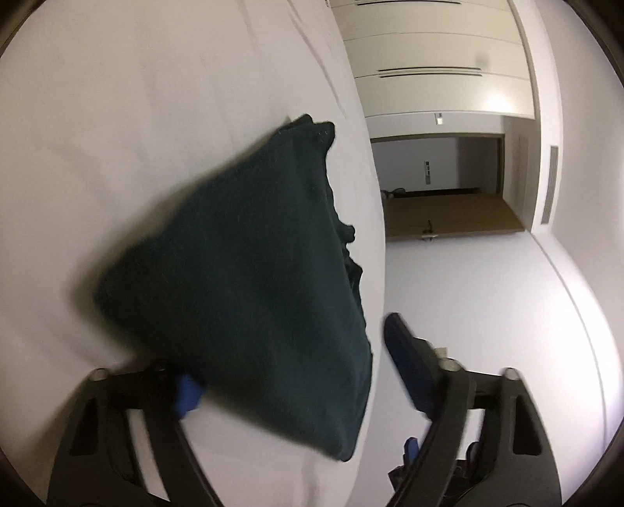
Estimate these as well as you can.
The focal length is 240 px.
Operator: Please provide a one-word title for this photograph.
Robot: Fabric
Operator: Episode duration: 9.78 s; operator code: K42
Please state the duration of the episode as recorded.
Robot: The recorded duration of the episode is 9.78 s.
Operator: Give me the range from the camera to the spot at (468, 106).
Robot: 1.57 metres.
Operator: The spot at (428, 123) and the spot at (486, 367): which of them is farther from the lens?
Robot: Looks like the spot at (428, 123).
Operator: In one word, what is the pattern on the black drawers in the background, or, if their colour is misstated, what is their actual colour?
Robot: White
Operator: If I'm looking through this camera, how far away is the point at (449, 215)?
Robot: That's 2.46 metres.
Operator: Calculate the distance from the spot at (426, 171) to the point at (449, 215).
Robot: They're about 1.28 metres apart.
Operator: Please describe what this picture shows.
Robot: A dark green piece of fabric lies on a pale cloth-covered surface between the black fingers of a gripper, with white drawers and an open compartment in the background.
